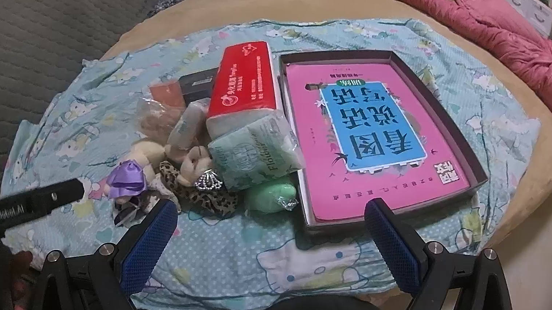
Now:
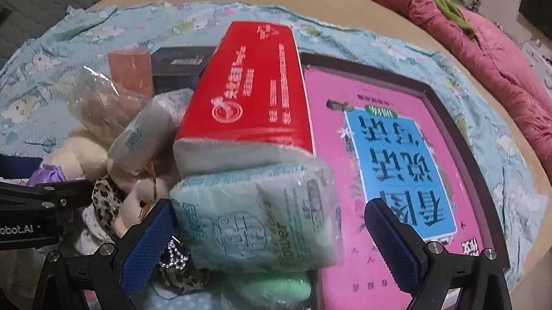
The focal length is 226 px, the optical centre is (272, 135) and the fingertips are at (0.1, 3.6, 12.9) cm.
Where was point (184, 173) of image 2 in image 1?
[213, 138]
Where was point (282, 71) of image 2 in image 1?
[258, 72]
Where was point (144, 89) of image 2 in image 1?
[179, 104]
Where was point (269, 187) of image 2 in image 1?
[253, 126]
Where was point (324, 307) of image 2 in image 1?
[313, 210]
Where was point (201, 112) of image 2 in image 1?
[216, 104]
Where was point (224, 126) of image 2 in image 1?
[229, 107]
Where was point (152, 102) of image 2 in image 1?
[190, 106]
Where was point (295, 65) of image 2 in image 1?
[267, 66]
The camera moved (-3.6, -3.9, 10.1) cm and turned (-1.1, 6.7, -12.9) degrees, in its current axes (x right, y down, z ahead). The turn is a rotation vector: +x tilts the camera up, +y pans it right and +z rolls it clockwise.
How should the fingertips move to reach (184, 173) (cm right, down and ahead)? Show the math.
In image 1: (213, 138)
Lens distortion: small
With the camera's turn undone = (213, 138) rotated by (1.1, -6.7, 12.9) degrees = (185, 117)
Parallax in y = 117 - 173 = -56 px
Pixels from centre = 117 - 135 = -18 px
Depth = (focal length · move down - pixels from centre · move ahead) / parallax = (226 · (-3.9) - (-18) · 10.1) / (-56) = (-881.4 - (-181.8)) / (-56) = -699.6 / (-56) = 12.5 cm
Right of the camera ≈ -5.2 cm
Down from the camera ≈ 2.3 cm
Offset = (right, down, depth) - fingertips = (-5.2, 2.3, 12.5) - (0.1, 3.6, 12.9) = (-5.3, -1.3, -0.4) cm
Is that point where the fingertips would close? no
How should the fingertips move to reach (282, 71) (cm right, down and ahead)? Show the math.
In image 1: (258, 72)
Lens distortion: small
With the camera's turn undone = (258, 72) rotated by (1.1, -6.7, 12.9) degrees = (246, 62)
Parallax in x = 246 - 282 = -36 px
Pixels from centre = 246 - 272 = -26 px
Depth = (focal length · move right - pixels from centre · move ahead) / parallax = (226 · (-3.6) - (-26) · 10.1) / (-36) = (-813.6 - (-262.6)) / (-36) = -551 / (-36) = 15.3 cm
Right of the camera ≈ 0.6 cm
Down from the camera ≈ -4.5 cm
Offset = (right, down, depth) - fingertips = (0.6, -4.5, 15.3) - (0.1, 3.6, 12.9) = (0.5, -8.1, 2.4) cm
Is that point where the fingertips would close? no
